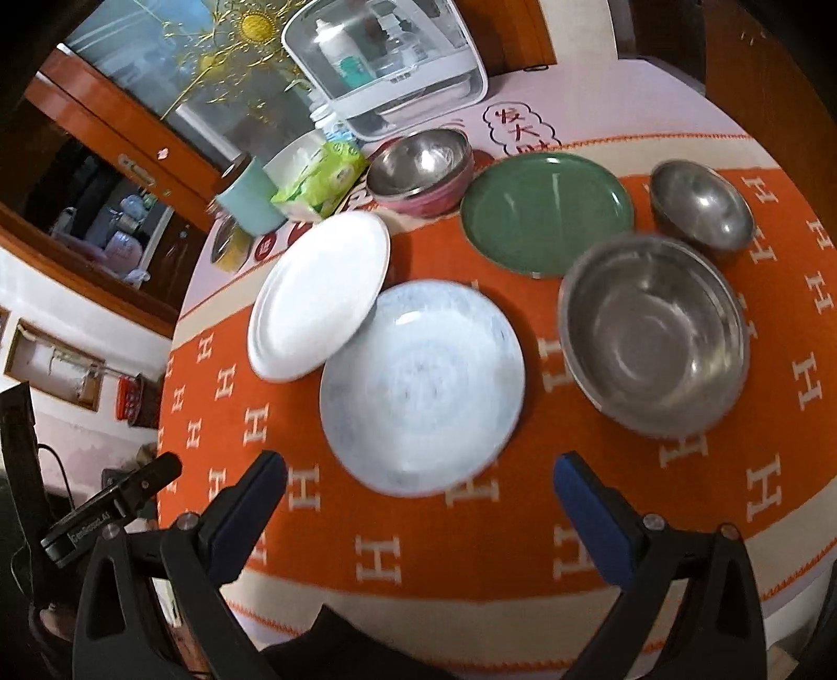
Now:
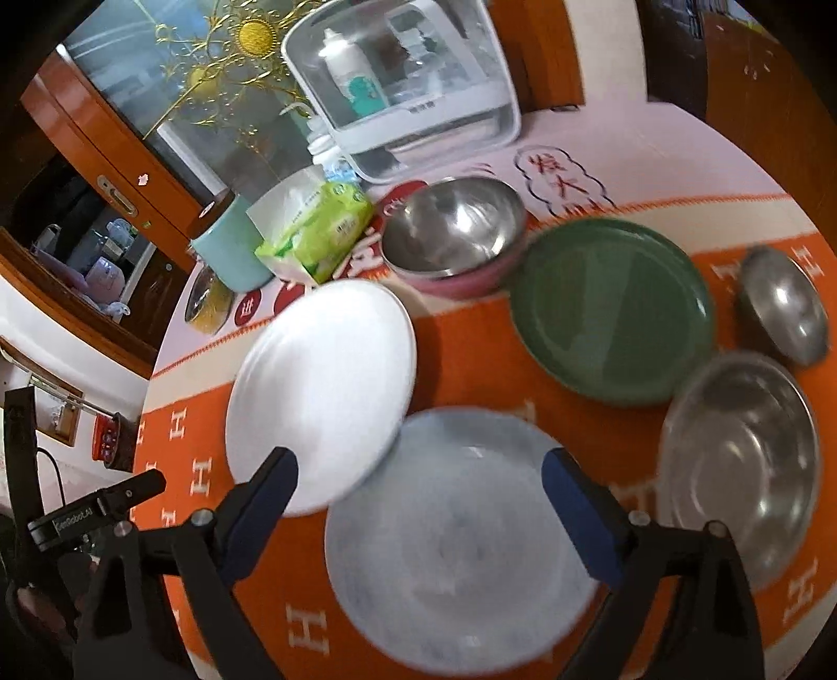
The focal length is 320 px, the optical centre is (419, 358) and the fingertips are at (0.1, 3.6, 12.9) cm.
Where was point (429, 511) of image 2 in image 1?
[397, 363]
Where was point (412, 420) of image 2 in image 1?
[385, 294]
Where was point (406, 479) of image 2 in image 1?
[380, 339]
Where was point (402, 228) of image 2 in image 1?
[382, 169]
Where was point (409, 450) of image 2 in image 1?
[383, 316]
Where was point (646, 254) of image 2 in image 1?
[574, 174]
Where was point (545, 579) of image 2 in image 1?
[487, 408]
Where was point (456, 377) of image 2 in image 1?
[422, 271]
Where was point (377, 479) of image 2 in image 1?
[359, 340]
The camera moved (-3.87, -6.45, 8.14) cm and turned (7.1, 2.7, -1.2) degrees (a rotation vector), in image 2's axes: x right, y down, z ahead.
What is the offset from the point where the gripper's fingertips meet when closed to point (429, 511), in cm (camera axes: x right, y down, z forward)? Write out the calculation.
In image 1: (397, 363)
Lens distortion: too large to triangulate
Depth by eye ≈ 19.7 cm
Right of the camera ≈ 0.6 cm
Down from the camera ≈ 10.2 cm
From the fingertips = (right, down, depth) − fingertips = (0.6, 10.2, 19.7) − (0.1, 3.6, 12.9) = (0.5, 6.6, 6.8) cm
Between the fingers? no
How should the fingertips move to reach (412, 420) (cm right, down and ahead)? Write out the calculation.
In image 1: (385, 294)
Lens distortion: small
Corrected for the turn = (385, 294) rotated by (-7.1, -2.7, 1.2) degrees = (371, 333)
Disparity in y = 333 − 420 = -87 px
Pixels from centre = 333 − 358 = -25 px
Depth = (focal length × move down − pixels from centre × move ahead) ÷ disparity = (320 × (-6.45) − (-25) × 8.14) ÷ (-87) = (-2064 − (-203.5)) ÷ (-87) = -1860.5 ÷ (-87) = 21.4 cm
Right of the camera = (x − centre x) × depth ÷ focal length = (412 − 419) × 21.4 ÷ 320 = -0.5 cm
Down from the camera = (y − centre y) × depth ÷ focal length = (420 − 358) × 21.4 ÷ 320 = 4.1 cm
From the fingertips = (right, down, depth) − fingertips = (-0.5, 4.1, 21.4) − (0.1, 3.6, 12.9) = (-0.6, 0.5, 8.5) cm
Between the fingers? no
